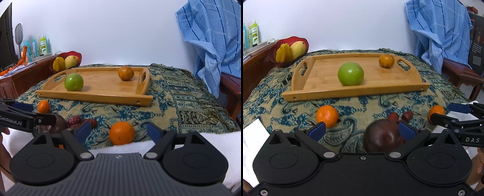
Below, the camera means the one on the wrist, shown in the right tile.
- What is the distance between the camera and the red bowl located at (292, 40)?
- 48.3 centimeters
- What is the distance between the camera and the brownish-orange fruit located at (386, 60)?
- 35.4 centimeters
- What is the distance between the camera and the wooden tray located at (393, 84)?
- 25.6 centimeters
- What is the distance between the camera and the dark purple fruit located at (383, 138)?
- 14.5 centimeters
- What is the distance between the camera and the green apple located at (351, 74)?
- 23.5 centimeters
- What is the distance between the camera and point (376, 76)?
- 32.3 centimeters
